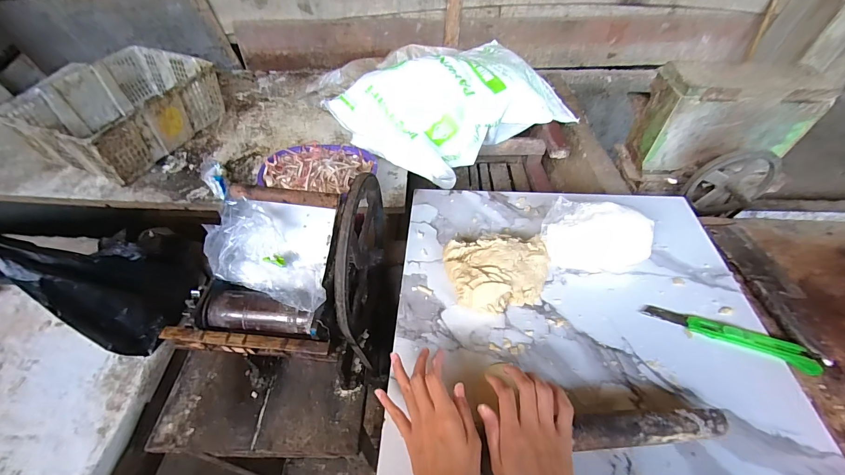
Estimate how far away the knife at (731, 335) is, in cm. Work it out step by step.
Edge pixels: (644, 305), (823, 371)
Actual size parallel to the image plane: about 25.2 cm
Size in the image = sqrt((823 - 644)^2 + (371 - 305)^2) = 191 px
Focal length: about 360 px
Distance = focal length * actual size / size in the image = 360 * 25.2 / 191 = 47.5 cm
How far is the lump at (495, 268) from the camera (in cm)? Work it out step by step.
Edge pixels: (443, 262), (549, 262)
Actual size parallel to the image plane: about 15.4 cm
Size in the image = 549 - 443 = 106 px
Distance = focal length * actual size / size in the image = 360 * 15.4 / 106 = 52.3 cm
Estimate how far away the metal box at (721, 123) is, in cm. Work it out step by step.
Edge pixels: (646, 104), (833, 104)
Actual size parallel to the image plane: about 47.6 cm
Size in the image = 833 - 646 = 187 px
Distance = focal length * actual size / size in the image = 360 * 47.6 / 187 = 91.6 cm
